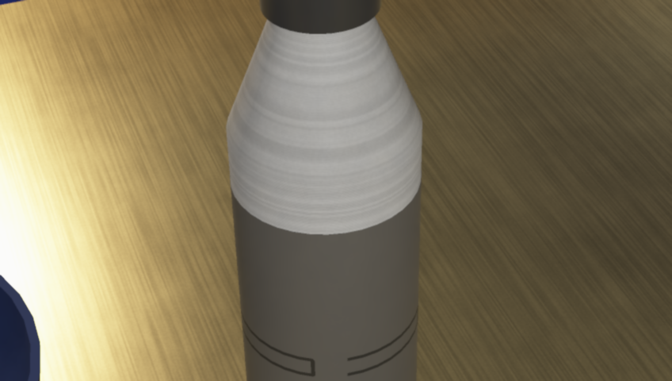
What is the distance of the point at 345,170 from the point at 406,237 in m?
0.035

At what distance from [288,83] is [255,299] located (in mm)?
70

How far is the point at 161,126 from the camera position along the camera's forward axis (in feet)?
1.822

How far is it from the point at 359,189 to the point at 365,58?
0.033m

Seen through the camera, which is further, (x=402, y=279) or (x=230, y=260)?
(x=230, y=260)

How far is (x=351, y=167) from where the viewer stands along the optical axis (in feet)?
1.105

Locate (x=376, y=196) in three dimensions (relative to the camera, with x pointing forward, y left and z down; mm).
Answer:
(344, -10, 2)

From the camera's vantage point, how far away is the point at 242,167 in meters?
0.347

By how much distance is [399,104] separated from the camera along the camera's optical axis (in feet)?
1.126

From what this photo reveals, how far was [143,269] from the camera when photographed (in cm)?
48.5

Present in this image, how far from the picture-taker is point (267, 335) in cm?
37.7

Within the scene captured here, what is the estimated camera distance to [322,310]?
363mm

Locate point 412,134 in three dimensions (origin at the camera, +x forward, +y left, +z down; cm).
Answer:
(34.8, -1.9, -1.4)

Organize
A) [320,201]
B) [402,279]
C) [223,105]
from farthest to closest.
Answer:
[223,105], [402,279], [320,201]

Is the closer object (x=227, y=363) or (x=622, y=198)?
(x=227, y=363)

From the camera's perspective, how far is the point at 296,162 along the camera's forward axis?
1.103 ft

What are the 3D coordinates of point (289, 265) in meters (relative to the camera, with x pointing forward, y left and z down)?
(0.355, 0.012, 0.020)

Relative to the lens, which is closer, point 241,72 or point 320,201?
point 320,201

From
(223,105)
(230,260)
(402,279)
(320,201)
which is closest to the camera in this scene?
(320,201)

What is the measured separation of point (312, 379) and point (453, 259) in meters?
0.121

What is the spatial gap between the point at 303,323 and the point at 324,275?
0.019 metres

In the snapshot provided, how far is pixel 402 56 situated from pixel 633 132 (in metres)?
0.108

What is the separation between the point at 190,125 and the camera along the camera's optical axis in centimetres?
55.5
